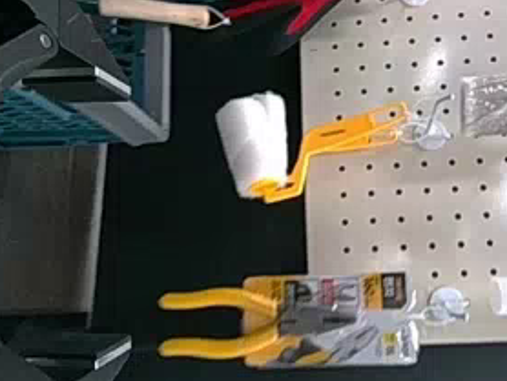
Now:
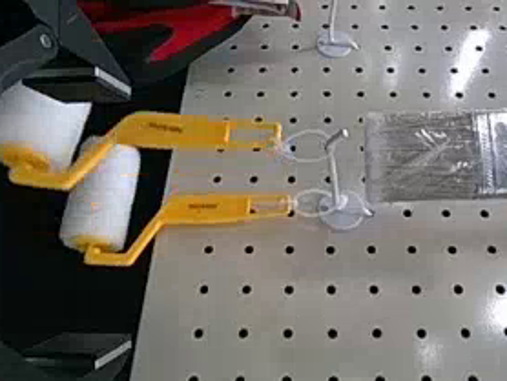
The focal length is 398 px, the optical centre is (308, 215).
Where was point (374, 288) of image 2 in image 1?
[455, 188]
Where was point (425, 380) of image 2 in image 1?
[489, 242]
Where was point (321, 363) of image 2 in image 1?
[424, 236]
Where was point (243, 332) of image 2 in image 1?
[373, 220]
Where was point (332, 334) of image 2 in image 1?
[429, 218]
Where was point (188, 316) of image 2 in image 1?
[336, 212]
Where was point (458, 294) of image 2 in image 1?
out of view
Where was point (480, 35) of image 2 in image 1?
out of view
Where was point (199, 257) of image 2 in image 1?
[336, 174]
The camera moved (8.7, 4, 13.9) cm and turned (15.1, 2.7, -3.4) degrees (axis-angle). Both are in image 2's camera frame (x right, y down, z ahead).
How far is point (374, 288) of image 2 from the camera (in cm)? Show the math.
Match in image 1: (455, 188)
Lens distortion: small
Without the rotation = (455, 188) rotated by (-15.1, -2.7, 3.4) degrees = (435, 302)
Disparity in x = 435 - 374 = 61 px
Pixels from centre = 435 - 308 = 127 px
Depth = (focal length × move right - pixels from centre × move ahead) / disparity = (398 × 8.7 - 127 × 13.9) / 61 = (3462.6 - 1765.3) / 61 = 1697.3 / 61 = 27.8 cm
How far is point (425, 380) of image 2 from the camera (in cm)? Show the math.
Match in image 1: (489, 242)
Lens distortion: small
Without the rotation = (489, 242) rotated by (-15.1, -2.7, 3.4) degrees = (471, 361)
Disparity in x = 471 - 425 = 46 px
Pixels from centre = 471 - 308 = 163 px
Depth = (focal length × move right - pixels from centre × move ahead) / disparity = (398 × 8.7 - 163 × 13.9) / 46 = (3462.6 - 2265.7) / 46 = 1196.9 / 46 = 26.0 cm
